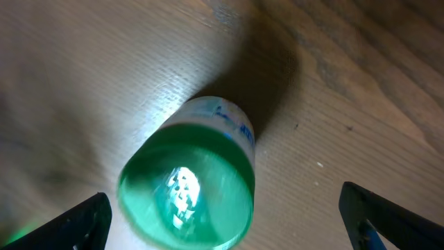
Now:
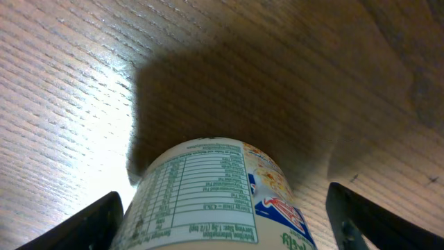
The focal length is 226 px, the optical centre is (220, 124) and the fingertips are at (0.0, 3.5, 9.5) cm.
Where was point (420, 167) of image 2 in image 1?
[337, 119]
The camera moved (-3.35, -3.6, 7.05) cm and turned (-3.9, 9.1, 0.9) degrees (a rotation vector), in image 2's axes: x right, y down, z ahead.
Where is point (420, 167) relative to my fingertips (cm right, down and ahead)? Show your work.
Same point in image 1: (337, 119)
Lens distortion: small
Without the rotation = (337, 119) rotated by (3.9, -9.1, -0.9) degrees = (295, 103)
Parallax in x = 295 − 420 = -125 px
Pixels from centre = 295 − 220 = 75 px
Depth = (focal length × move right − pixels from centre × move ahead) ÷ parallax = (226 × (-3.35) − 75 × 7.05) ÷ (-125) = (-757.1 − 528.75) ÷ (-125) = -1285.85 ÷ (-125) = 10.3 cm
Right of the camera = (x − centre x) × depth ÷ focal length = (420 − 220) × 10.3 ÷ 226 = 9.1 cm
Down from the camera = (y − centre y) × depth ÷ focal length = (167 − 124) × 10.3 ÷ 226 = 2.0 cm
From the fingertips = (right, down, depth) − fingertips = (9.1, 2.0, 10.3) − (0.0, 3.5, 9.5) = (9.1, -1.5, 0.8) cm
Between the fingers? no
